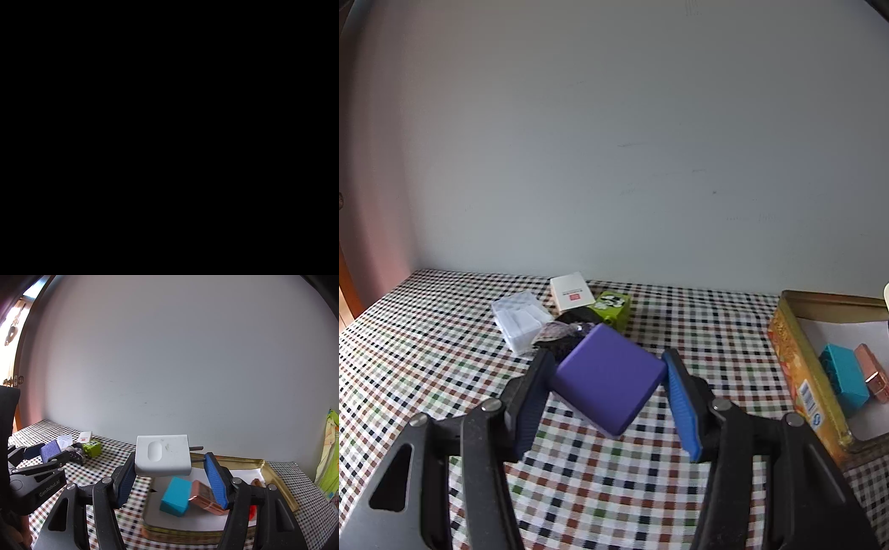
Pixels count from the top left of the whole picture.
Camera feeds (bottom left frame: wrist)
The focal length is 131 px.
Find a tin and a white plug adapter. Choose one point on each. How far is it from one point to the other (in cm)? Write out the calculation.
Tin: pixel (275, 478), depth: about 20.9 cm
White plug adapter: pixel (163, 457), depth: about 10.3 cm
Offset in the image plane: about 27.5 cm
Depth offset = 20.9 - 10.3 = 10.6 cm
Distance = sqrt(offset in the image plane^2 + depth offset^2) = sqrt(27.5^2 + 10.6^2) = 29.5 cm
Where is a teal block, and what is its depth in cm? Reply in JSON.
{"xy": [176, 497], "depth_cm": 17.5}
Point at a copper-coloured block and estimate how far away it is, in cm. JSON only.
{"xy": [205, 497], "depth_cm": 17.2}
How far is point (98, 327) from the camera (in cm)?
30.0
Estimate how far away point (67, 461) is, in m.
0.144
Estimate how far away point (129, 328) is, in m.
0.297
